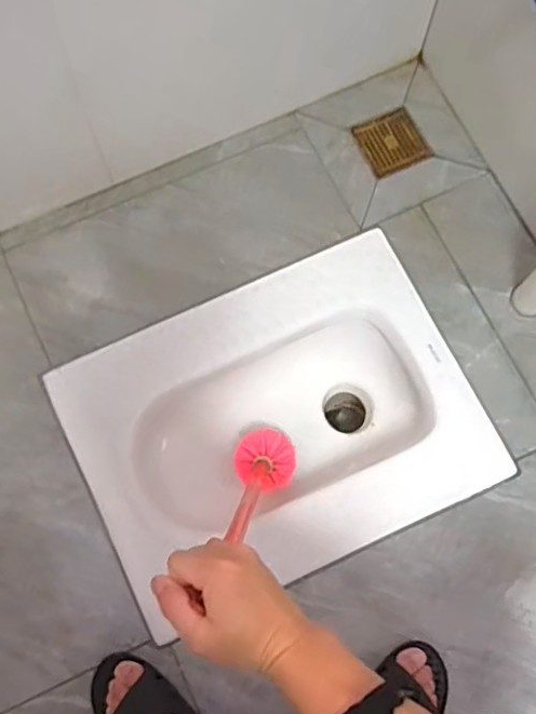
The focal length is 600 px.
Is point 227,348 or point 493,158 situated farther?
point 493,158

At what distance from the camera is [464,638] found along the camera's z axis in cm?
74.8

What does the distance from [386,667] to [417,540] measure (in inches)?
6.75

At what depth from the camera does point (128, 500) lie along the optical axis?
0.807 metres

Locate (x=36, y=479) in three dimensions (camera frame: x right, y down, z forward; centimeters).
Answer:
(-32.3, 17.5, 81.6)

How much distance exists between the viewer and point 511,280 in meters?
0.926

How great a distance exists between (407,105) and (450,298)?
13.38 inches

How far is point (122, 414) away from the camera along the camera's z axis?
850 millimetres

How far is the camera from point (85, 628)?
2.407 ft

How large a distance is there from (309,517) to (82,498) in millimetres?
311

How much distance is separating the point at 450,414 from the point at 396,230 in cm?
29.5

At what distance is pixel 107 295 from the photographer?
0.914 metres

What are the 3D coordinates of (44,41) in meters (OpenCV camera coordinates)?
(-0.248, -0.339, 0.728)

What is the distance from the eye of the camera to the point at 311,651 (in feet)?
1.317

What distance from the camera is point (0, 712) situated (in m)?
0.705

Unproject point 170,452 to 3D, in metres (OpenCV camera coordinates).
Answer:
(-0.143, 0.145, 0.863)

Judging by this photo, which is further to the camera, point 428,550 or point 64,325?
point 64,325

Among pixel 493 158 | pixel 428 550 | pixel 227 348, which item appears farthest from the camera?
pixel 493 158

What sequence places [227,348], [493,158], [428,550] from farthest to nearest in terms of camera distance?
[493,158], [227,348], [428,550]

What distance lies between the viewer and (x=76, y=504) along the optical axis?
2.585 ft

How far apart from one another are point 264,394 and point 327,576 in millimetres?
294

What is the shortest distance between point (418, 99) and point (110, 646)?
3.096 ft

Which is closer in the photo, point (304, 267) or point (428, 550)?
point (428, 550)
